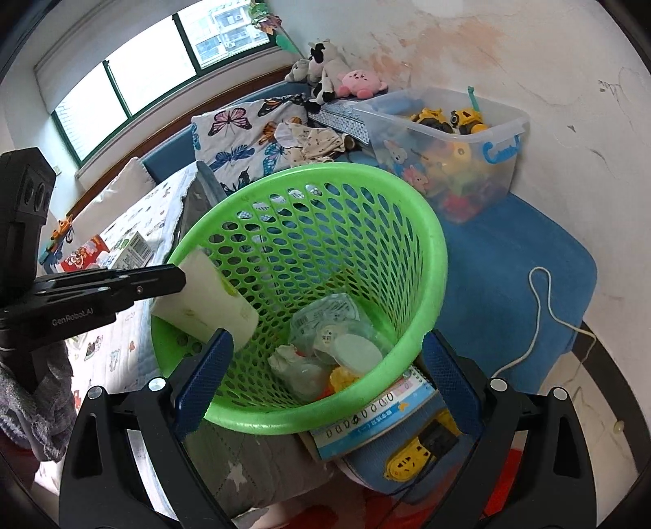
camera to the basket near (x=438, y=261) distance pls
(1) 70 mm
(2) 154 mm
(2)
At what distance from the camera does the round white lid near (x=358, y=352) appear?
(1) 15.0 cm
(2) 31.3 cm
(2)
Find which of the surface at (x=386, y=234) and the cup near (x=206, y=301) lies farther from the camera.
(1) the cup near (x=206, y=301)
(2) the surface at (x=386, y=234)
(2)
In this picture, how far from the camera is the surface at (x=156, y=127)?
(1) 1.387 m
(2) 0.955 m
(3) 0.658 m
(1)
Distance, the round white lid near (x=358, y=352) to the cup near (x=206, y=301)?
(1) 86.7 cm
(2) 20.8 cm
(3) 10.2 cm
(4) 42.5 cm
(2)
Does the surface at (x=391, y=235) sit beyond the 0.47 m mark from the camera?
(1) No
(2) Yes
(1)
